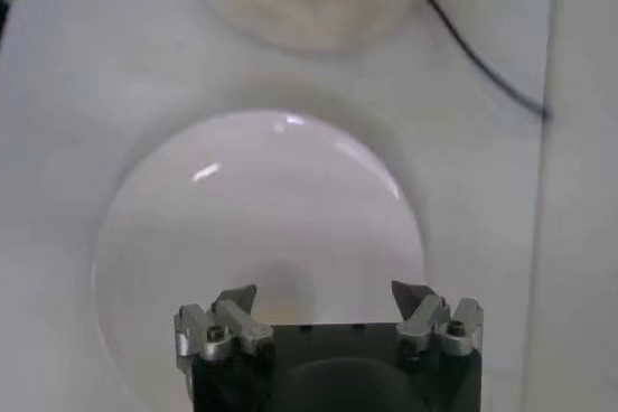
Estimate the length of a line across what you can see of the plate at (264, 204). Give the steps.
Actual size ≈ 31.2 cm
Edges: (96, 306), (394, 181)
Size in the image = √((394 - 96)² + (306 - 181)²) = 323 px
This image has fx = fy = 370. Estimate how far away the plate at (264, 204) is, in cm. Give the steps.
Depth = focal length × actual size / size in the image = 370 × 31.2 / 323 = 35.7 cm
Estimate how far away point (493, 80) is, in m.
0.45
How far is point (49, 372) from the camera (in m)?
0.33
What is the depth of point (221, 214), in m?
0.37
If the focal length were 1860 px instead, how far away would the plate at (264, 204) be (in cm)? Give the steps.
Depth = focal length × actual size / size in the image = 1860 × 31.2 / 323 = 179.7 cm
